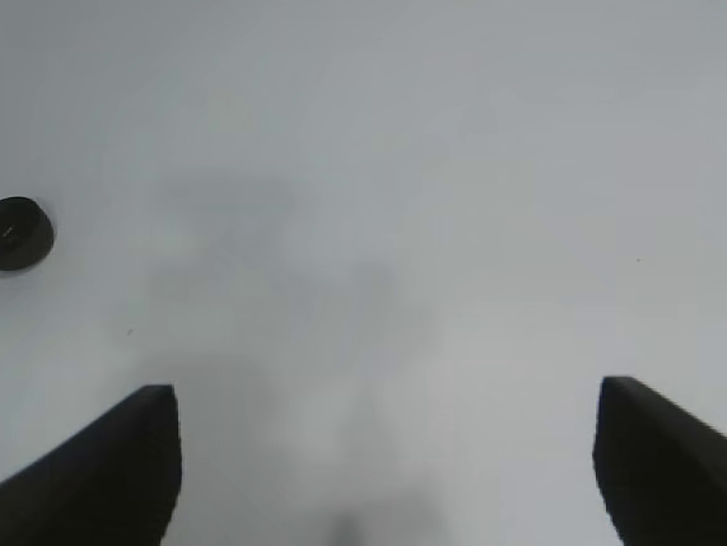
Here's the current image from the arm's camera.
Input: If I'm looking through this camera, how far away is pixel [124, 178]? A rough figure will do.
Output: Approx. 43 cm.
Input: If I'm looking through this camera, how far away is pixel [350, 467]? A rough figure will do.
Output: Approx. 33 cm.
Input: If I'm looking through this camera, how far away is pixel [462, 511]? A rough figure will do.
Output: Approx. 32 cm.
